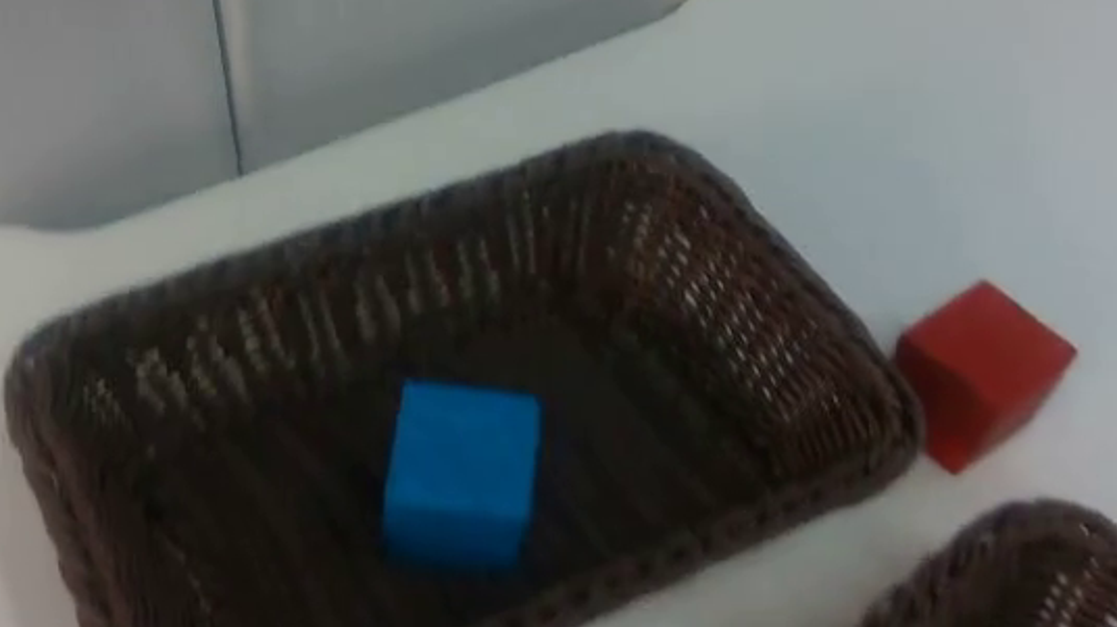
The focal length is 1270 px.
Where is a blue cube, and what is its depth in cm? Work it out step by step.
Pixel: (465, 444)
Edges: (450, 565), (471, 389)
Apparent span = sqrt((471 - 450)**2 + (565 - 389)**2) = 177 px
True span ~ 6.4 cm
Depth = focal length * true span / apparent span = 1270 * 6.4 / 177 = 45.9 cm
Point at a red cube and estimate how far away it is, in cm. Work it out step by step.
Pixel: (984, 361)
Edges: (935, 312), (1020, 425)
Apparent span = sqrt((1020 - 935)**2 + (425 - 312)**2) = 141 px
True span ~ 5.5 cm
Depth = focal length * true span / apparent span = 1270 * 5.5 / 141 = 49.5 cm
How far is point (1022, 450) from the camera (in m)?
0.533
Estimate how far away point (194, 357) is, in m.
0.486
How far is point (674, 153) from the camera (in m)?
0.533
